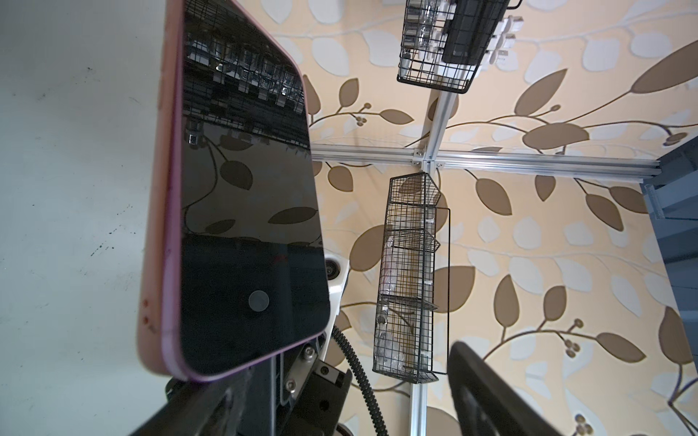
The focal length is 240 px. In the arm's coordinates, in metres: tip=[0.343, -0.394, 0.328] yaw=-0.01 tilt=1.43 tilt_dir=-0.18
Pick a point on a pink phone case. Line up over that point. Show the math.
Pink phone case: pixel (173, 356)
Where the gripper would land: (290, 346)
Offset right in the picture ≈ -0.022 m
Offset up in the picture ≈ 0.033 m (measured parallel to the ground, though from here the point appears below the landing spot)
Picture right, in the arm's axes = (cos(yaw), sin(yaw)) = (cos(-0.01), sin(-0.01)) = (1.000, -0.010)
Picture up, in the arm's axes = (-sin(yaw), cos(yaw)) = (0.010, 1.000)
Move = offset right × picture right + offset up × picture up = -0.022 × (1.000, -0.010) + 0.033 × (0.010, 1.000) = (-0.022, 0.033) m
New position = tip + move = (0.343, -0.394) + (-0.022, 0.033) = (0.321, -0.361) m
Distance to move = √((-0.022)² + 0.033²) = 0.040 m
Lined up before the move (within 0.02 m)? 0.040 ≥ 0.02, so no
